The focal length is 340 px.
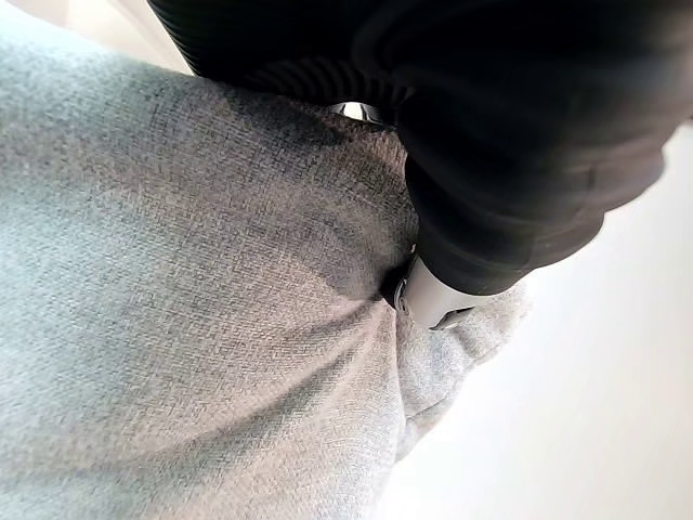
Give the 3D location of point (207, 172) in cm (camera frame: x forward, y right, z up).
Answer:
(6.9, -3.0, 2.2)

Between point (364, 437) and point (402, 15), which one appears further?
point (364, 437)

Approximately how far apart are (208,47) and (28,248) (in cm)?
5.8

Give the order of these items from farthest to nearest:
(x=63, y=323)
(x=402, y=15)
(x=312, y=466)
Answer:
1. (x=312, y=466)
2. (x=63, y=323)
3. (x=402, y=15)

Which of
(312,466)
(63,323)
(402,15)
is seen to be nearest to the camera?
(402,15)

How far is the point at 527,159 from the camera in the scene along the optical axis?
0.155 feet

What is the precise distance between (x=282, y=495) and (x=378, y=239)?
3.16 inches

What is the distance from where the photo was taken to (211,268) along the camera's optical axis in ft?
0.23

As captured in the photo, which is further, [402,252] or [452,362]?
[452,362]

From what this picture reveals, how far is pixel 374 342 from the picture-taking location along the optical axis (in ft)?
0.35

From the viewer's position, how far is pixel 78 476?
0.08m

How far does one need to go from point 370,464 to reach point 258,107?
11.4cm

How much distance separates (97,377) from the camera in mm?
74

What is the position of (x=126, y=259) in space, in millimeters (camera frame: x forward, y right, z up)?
(69, -47, 4)

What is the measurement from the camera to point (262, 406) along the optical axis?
8.9 cm

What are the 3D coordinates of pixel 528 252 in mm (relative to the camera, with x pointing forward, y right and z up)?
(61, 32, 5)

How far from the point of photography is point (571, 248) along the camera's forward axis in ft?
0.20

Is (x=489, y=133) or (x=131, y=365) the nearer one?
(x=489, y=133)

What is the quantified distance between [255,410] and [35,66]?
98mm

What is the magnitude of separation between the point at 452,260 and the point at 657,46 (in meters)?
0.04

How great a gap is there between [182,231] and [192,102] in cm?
2.8

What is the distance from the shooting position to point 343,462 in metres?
0.11

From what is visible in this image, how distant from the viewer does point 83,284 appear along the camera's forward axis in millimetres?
71
